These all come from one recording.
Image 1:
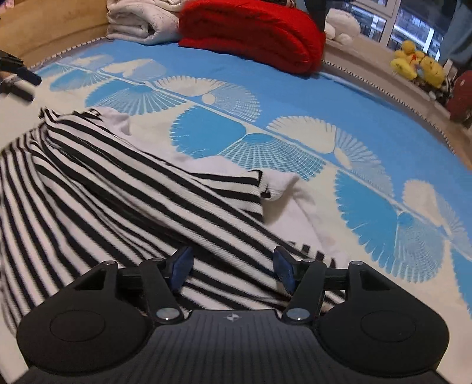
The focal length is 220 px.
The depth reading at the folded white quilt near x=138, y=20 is 28.8 inches.
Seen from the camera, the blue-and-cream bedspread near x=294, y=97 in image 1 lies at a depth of 20.8 inches.
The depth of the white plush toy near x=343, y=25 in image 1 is 32.8 inches.
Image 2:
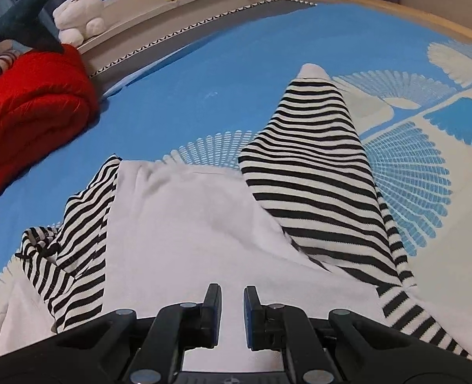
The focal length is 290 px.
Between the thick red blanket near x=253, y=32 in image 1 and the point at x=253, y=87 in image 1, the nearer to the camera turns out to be the point at x=253, y=87 in image 1.
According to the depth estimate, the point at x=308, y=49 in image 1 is 23.9 inches from the camera.
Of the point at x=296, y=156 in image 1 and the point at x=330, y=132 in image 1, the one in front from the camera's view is the point at x=296, y=156 in image 1.
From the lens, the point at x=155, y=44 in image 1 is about 30.5 inches away.
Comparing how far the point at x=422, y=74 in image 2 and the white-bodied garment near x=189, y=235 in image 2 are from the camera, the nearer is the white-bodied garment near x=189, y=235 in image 2.
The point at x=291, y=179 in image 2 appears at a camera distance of 11.3 inches.
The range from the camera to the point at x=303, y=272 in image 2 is 8.4 inches.
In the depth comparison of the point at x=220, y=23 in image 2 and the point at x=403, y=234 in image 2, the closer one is the point at x=403, y=234 in image 2.
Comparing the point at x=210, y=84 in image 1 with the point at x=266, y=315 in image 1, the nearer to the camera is the point at x=266, y=315 in image 1.
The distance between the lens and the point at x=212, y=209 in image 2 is 10.9 inches.
